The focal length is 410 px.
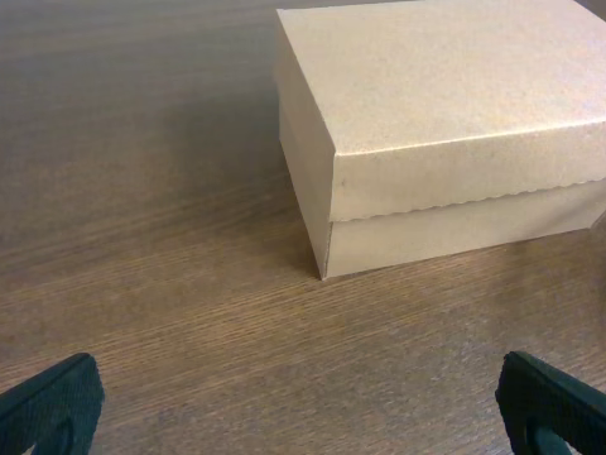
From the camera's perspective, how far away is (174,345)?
219 millimetres

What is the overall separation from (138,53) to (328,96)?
299 mm

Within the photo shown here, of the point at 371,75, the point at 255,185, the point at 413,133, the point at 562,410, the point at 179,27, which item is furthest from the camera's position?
the point at 179,27

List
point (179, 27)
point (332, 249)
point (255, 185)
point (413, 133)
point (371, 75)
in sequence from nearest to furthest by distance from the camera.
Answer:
point (413, 133) → point (371, 75) → point (332, 249) → point (255, 185) → point (179, 27)

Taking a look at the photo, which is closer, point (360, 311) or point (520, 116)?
point (520, 116)

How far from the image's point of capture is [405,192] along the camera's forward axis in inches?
7.68

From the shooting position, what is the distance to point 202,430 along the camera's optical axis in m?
0.193

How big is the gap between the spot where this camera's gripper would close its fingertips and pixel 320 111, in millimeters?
123

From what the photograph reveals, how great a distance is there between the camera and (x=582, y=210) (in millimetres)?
253

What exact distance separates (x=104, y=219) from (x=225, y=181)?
84 millimetres

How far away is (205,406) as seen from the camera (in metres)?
0.200

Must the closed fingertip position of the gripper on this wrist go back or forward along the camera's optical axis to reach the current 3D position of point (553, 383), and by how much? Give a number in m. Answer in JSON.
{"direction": "back", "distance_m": 0.019}

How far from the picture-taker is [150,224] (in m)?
0.270

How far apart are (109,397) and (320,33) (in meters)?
0.220

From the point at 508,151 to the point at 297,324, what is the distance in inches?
5.44

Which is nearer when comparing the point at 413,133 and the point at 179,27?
the point at 413,133

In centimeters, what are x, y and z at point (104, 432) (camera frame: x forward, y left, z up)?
(19.1, 9.3, -9.6)

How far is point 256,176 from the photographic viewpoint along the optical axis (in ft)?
0.985

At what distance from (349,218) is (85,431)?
140 mm

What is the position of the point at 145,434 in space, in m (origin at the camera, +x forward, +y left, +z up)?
(0.192, 0.074, -0.097)

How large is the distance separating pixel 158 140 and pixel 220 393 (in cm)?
20.5

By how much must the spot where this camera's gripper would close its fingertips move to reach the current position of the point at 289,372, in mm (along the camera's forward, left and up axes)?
(116, 7, -41)

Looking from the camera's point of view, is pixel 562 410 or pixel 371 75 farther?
pixel 371 75

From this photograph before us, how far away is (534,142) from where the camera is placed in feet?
0.610

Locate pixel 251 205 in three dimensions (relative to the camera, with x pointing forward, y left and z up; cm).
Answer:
(28.2, 3.5, 1.5)

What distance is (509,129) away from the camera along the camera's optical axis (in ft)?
0.587

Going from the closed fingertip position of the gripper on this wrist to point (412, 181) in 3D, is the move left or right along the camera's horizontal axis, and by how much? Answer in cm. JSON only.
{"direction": "right", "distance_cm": 5.1}
